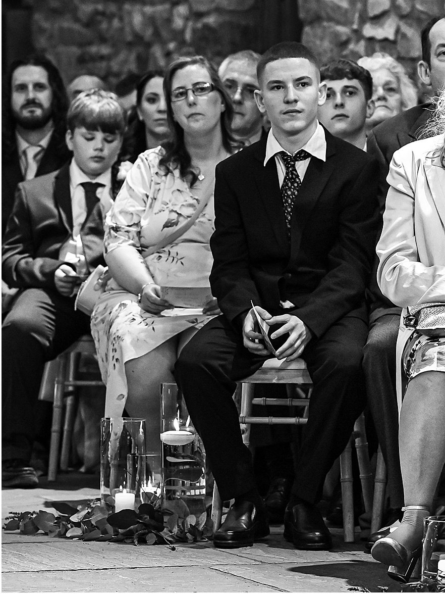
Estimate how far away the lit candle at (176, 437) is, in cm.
752.7
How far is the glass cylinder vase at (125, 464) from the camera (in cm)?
749.6
